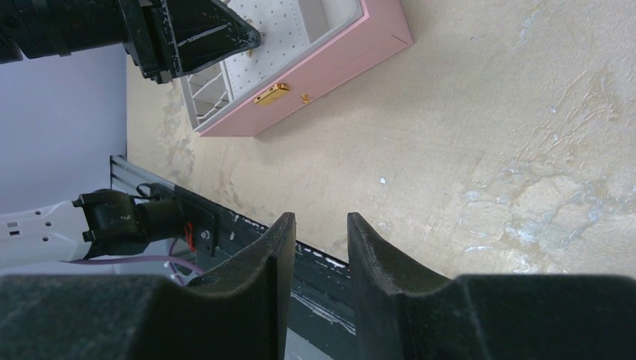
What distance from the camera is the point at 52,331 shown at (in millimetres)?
31

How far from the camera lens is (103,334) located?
0.030 metres

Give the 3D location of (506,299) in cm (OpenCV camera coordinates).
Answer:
(1.8, 1.1, 3.2)

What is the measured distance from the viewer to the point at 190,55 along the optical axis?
0.800 ft

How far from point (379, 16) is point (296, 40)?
0.227ft

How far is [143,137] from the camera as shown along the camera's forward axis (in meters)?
0.611

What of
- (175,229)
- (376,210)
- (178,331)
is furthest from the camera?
(175,229)

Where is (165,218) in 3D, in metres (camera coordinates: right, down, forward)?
(-0.242, 0.051, 0.494)

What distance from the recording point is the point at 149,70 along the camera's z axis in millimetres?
211

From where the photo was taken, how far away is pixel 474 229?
0.265m

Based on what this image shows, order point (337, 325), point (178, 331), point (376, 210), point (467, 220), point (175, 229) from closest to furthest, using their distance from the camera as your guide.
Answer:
point (178, 331)
point (467, 220)
point (376, 210)
point (337, 325)
point (175, 229)

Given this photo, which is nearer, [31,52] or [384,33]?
[31,52]

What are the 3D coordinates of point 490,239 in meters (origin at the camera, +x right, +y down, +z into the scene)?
(0.133, 0.043, 0.259)

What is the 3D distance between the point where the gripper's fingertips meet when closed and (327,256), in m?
0.222

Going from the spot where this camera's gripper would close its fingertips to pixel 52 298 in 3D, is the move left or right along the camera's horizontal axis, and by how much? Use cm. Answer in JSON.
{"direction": "left", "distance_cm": 2.6}

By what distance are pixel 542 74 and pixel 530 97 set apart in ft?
0.055

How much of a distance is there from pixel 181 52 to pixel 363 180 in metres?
0.193

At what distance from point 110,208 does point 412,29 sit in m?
0.423

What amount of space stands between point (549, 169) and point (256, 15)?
0.878 ft

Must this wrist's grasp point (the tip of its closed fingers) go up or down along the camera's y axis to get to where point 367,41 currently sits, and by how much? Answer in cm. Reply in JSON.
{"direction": "up", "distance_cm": 12.6}

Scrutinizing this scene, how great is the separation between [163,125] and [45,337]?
1.966 ft

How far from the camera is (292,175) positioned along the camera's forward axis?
0.385 m

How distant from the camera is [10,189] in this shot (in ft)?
1.902

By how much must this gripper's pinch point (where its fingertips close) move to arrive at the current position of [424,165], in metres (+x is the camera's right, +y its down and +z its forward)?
(0.089, -0.033, 0.136)

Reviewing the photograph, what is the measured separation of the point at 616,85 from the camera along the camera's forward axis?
203 millimetres

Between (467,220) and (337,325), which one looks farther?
(337,325)
